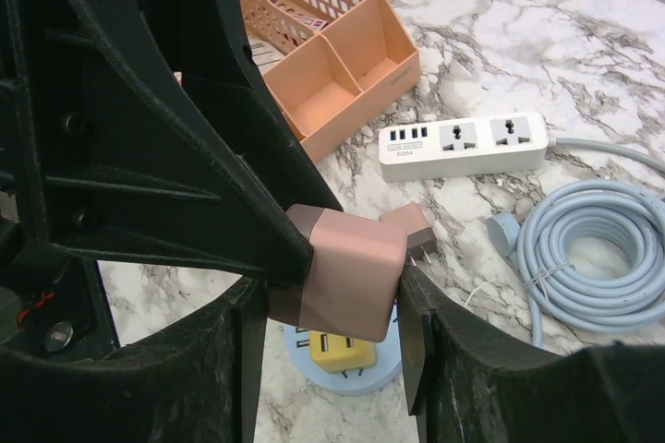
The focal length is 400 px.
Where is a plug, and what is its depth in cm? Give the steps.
Location: (338, 353)
Edges: (309, 349), (375, 361)
Apparent size = sqrt((375 - 309)^2 + (361 - 349)^2) = 67 px
Physical size: about 4.8 cm
Depth = focal length * physical size / apparent size = 400 * 4.8 / 67 = 28.7 cm
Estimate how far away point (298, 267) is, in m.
0.127
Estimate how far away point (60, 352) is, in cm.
39.7
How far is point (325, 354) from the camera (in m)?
0.271
